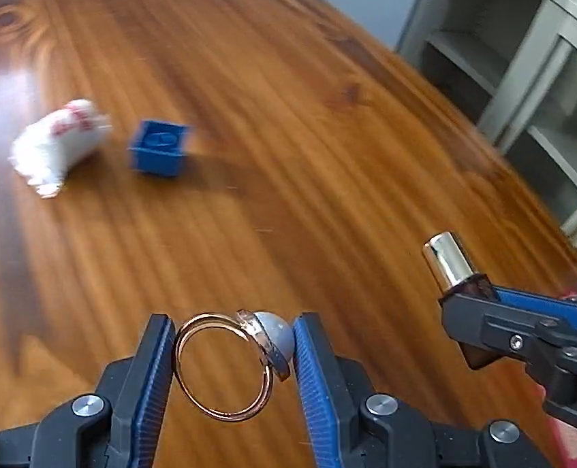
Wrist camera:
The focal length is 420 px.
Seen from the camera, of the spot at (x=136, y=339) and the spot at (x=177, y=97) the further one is the spot at (x=177, y=97).
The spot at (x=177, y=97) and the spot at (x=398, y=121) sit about 210 mm from each other.
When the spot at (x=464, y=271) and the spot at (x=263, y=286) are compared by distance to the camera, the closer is the spot at (x=464, y=271).
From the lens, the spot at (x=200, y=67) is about 363 mm away.
